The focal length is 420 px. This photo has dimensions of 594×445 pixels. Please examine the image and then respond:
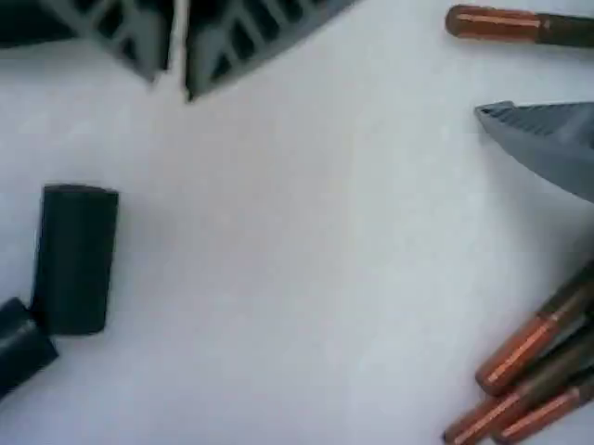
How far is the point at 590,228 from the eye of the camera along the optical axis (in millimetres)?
190

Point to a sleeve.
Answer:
(73, 258)
